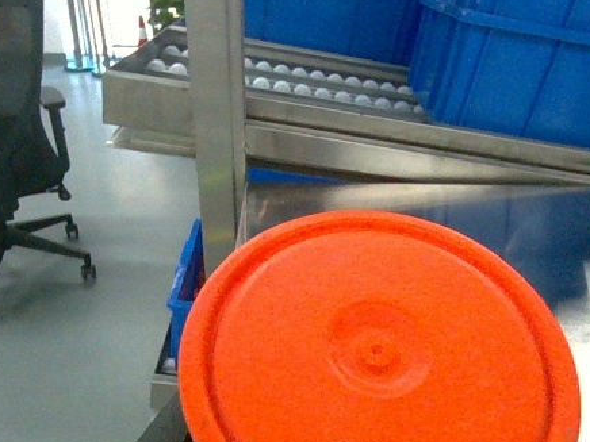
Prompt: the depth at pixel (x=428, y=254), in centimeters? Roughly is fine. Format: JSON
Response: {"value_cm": 7}

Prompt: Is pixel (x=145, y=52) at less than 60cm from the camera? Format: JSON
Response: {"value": false}

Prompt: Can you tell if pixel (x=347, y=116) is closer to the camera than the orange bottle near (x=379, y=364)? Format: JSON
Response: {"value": false}

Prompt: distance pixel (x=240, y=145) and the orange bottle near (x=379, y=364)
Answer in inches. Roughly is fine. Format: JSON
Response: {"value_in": 27}

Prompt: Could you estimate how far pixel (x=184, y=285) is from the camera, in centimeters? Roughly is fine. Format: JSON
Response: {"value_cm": 104}

